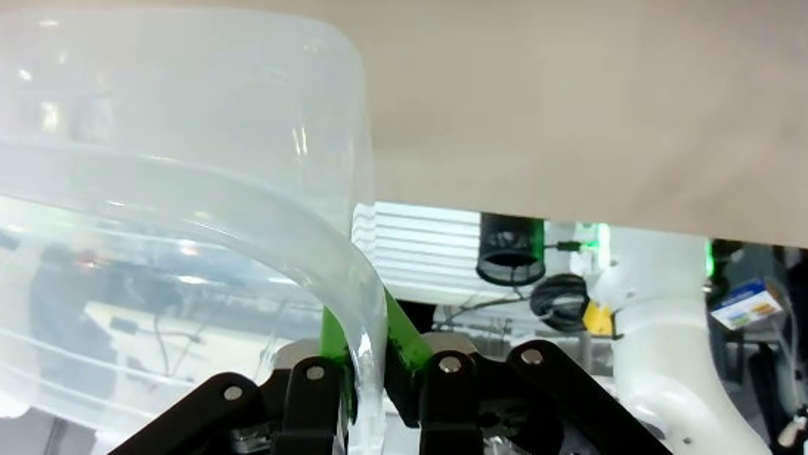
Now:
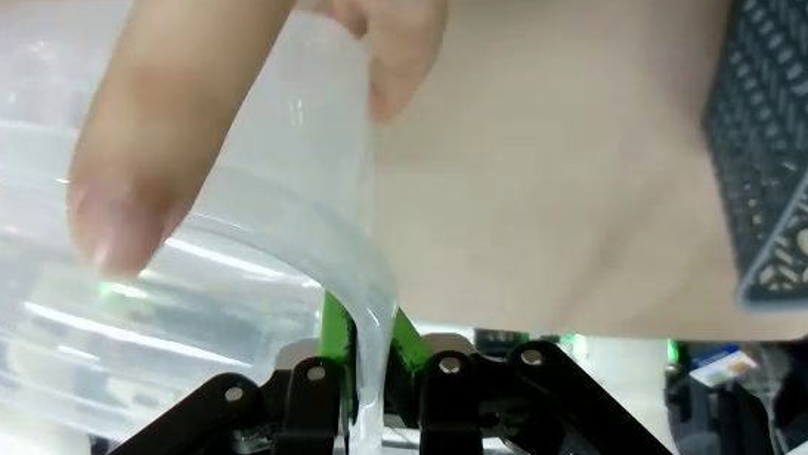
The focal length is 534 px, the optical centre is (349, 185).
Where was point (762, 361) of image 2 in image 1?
[786, 304]
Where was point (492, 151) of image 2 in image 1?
out of view
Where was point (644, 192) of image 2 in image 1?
[686, 2]
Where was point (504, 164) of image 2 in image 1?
out of view
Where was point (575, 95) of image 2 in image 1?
out of view
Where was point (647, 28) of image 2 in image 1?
out of view
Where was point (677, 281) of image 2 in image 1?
[727, 147]
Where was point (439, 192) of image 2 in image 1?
out of view
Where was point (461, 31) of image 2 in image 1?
out of view
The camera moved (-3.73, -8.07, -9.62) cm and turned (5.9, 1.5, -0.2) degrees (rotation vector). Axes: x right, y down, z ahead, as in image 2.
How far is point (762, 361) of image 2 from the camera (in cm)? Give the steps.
Same point in image 1: (786, 304)
Lens distortion: too large to triangulate
Depth ≈ 136.7 cm
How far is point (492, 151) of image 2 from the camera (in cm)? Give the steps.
Same point in image 1: out of view, so can't triangulate
Depth ≈ 35.5 cm
